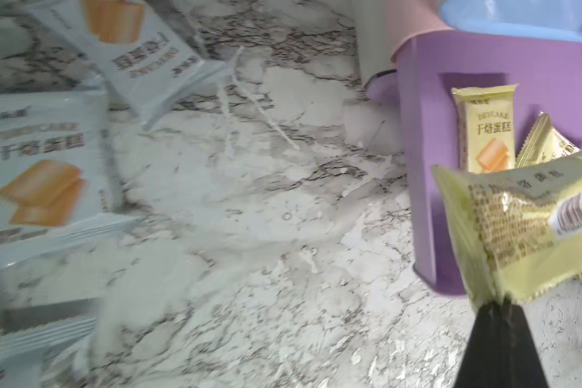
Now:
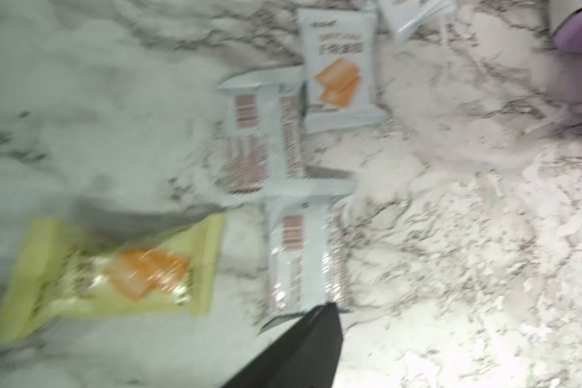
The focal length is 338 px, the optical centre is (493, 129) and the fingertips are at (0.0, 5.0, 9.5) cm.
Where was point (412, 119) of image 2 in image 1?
[184, 211]
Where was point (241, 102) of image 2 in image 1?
out of view
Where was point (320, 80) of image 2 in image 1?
[8, 196]
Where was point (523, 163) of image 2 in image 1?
[343, 229]
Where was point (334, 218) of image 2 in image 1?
[55, 377]
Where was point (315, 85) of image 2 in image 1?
[3, 204]
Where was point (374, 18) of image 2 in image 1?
[101, 96]
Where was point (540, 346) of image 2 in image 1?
out of view
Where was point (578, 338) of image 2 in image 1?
out of view
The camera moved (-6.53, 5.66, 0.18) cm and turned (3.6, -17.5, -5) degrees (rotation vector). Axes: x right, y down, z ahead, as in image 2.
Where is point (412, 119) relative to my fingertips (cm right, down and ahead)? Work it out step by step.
Match in image 1: (184, 211)
Lens distortion: small
Corrected for the turn = (184, 211) rotated by (-3.6, 17.5, 5) degrees = (328, 197)
Disparity in x = 328 − 412 = -84 px
Pixels from centre = 328 − 493 = -165 px
Depth = (focal length × move right − pixels from centre × move ahead) / disparity = (338 × (-6.53) − (-165) × 0.18) / (-84) = (-2207.14 − (-29.7)) / (-84) = -2177.44 / (-84) = 25.9 cm
Right of the camera = (x − centre x) × depth / focal length = (412 − 493) × 25.9 / 338 = -6.2 cm
Down from the camera = (y − centre y) × depth / focal length = (119 − 129) × 25.9 / 338 = -0.8 cm
From the fingertips = (right, down, depth) − fingertips = (-6.2, -0.8, 25.9) − (0.0, 5.0, 9.5) = (-6.2, -5.8, 16.4) cm
Between the fingers? no
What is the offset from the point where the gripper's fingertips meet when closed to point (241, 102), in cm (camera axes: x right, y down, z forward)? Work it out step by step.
Match in image 1: out of view, so can't triangulate
Depth by eye ≈ 21.3 cm
Right of the camera = (x − centre x) × depth / focal length = (241 − 493) × 21.3 / 338 = -15.9 cm
Down from the camera = (y − centre y) × depth / focal length = (102 − 129) × 21.3 / 338 = -1.7 cm
From the fingertips = (right, down, depth) − fingertips = (-15.9, -1.7, 21.3) − (0.0, 5.0, 9.5) = (-15.9, -6.7, 11.8) cm
Between the fingers? no
